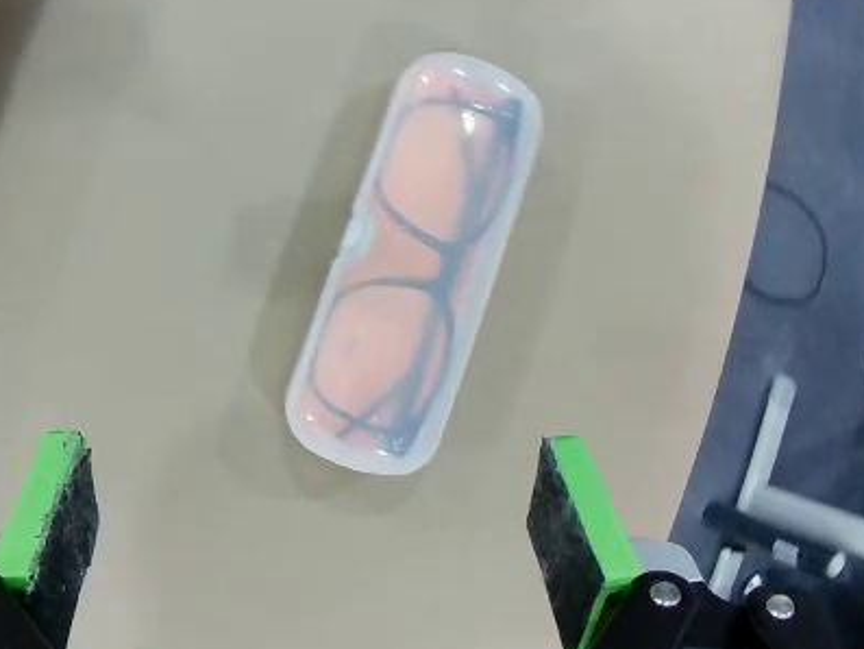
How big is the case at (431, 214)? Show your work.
Physical size ≈ 17.5 cm
Edges: (348, 466), (482, 61)
Size in the image = √((482 − 348)² + (466 − 61)²) = 427 px
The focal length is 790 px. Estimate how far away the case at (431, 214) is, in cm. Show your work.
Depth = focal length × physical size ÷ size in the image = 790 × 17.5 ÷ 427 = 32.4 cm
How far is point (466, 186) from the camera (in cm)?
32.1
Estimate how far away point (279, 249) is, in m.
0.305
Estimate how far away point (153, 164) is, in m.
0.294
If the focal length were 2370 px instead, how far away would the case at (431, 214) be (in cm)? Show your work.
Depth = focal length × physical size ÷ size in the image = 2370 × 17.5 ÷ 427 = 97.1 cm
